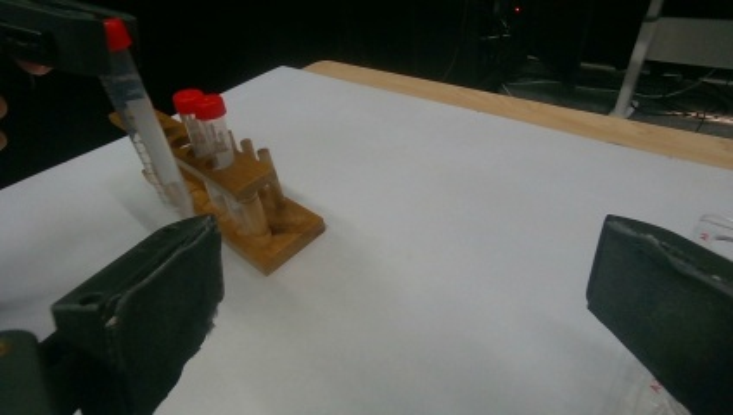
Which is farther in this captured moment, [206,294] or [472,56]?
[472,56]

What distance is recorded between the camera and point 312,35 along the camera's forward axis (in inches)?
61.31

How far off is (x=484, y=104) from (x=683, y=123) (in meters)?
1.44

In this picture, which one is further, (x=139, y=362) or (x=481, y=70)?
(x=481, y=70)

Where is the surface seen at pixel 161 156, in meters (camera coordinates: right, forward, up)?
(-0.111, 0.203, 0.027)

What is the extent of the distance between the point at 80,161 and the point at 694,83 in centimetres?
220.9

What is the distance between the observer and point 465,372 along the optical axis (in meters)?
0.22

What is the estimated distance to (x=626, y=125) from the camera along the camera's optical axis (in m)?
0.44

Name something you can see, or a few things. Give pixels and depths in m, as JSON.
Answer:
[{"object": "held tube", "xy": [142, 130], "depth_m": 0.196}]

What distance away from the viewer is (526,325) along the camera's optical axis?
9.49 inches

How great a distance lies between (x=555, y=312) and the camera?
0.805 ft

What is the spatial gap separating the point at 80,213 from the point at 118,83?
0.969 feet

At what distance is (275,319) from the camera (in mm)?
269

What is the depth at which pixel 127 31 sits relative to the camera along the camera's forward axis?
17.3 cm

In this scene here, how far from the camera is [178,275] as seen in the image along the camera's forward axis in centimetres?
6.8

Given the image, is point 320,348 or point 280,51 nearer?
point 320,348

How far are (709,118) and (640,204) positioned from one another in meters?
1.65

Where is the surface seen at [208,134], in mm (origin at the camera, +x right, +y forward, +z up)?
(-110, 261, 51)
